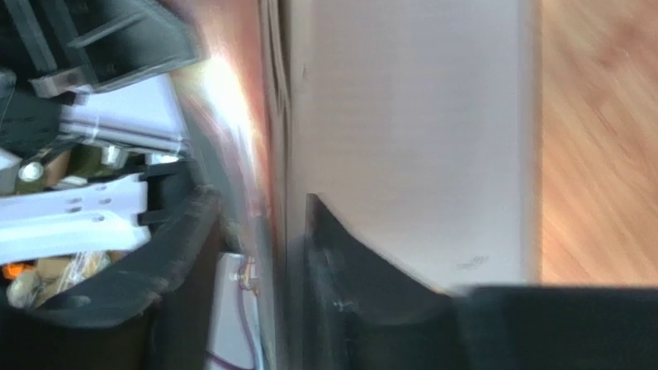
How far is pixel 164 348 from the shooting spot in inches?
2.74

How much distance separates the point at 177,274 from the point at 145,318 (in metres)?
0.025

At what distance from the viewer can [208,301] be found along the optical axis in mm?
120

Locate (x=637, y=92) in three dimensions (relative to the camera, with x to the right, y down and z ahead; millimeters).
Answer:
(151, -47, 280)

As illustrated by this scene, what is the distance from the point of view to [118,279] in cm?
8.1

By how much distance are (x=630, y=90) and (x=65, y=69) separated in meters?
0.279

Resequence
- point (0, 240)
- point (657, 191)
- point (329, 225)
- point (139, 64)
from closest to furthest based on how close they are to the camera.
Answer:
point (329, 225) < point (139, 64) < point (657, 191) < point (0, 240)

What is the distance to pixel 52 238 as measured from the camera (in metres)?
0.461

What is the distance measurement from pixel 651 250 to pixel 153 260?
251 mm

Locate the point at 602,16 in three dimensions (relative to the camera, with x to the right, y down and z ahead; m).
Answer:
(0.146, -0.092, 0.300)

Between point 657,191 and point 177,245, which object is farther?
point 657,191

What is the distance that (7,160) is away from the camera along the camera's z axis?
0.368m

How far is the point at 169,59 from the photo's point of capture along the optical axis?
0.198 meters

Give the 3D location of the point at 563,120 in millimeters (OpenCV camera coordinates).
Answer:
(129, -36, 313)

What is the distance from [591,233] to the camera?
0.959 ft

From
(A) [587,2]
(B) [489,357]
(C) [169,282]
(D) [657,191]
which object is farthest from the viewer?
(A) [587,2]

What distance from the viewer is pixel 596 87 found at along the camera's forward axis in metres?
0.298

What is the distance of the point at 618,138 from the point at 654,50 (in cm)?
4.5

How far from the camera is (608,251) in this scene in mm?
284

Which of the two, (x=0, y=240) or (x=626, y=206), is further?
(x=0, y=240)

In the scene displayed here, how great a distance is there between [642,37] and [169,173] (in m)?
0.393

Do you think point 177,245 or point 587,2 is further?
point 587,2

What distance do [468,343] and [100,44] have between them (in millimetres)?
234
